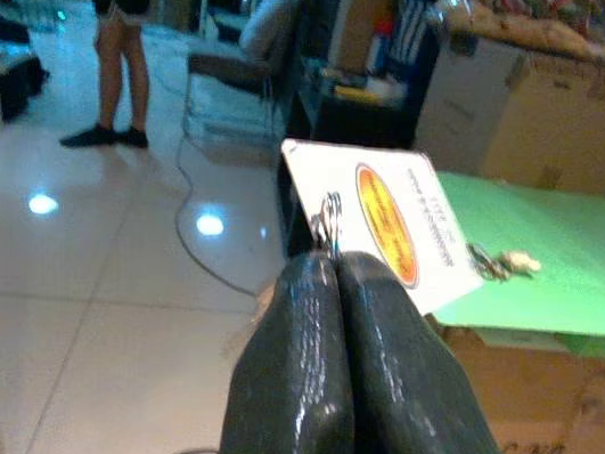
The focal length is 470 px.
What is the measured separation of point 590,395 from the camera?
0.664 meters

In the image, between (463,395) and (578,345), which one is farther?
(578,345)

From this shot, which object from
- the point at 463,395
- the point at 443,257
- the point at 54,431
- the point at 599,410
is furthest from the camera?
the point at 54,431

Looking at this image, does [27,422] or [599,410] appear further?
[27,422]

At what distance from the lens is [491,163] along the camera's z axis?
0.915 metres

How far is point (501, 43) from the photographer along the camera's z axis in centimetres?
91.4

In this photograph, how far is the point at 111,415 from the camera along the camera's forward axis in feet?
2.961

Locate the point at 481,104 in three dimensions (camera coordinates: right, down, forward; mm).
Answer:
(366, -250, 938)

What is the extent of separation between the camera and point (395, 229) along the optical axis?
5.62 inches

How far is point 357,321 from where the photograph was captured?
0.072 m

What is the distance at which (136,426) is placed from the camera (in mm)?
896

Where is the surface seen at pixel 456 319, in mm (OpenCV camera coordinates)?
(159, 96, 477)

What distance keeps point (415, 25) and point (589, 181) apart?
704 mm

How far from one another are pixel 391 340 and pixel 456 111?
105.2cm

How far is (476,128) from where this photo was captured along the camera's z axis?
0.946 metres

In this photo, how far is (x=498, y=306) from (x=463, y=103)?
0.612 metres

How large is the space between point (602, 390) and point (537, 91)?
0.524m

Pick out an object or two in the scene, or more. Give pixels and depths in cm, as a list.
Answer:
- white card tag [390, 221]: 14.2 cm
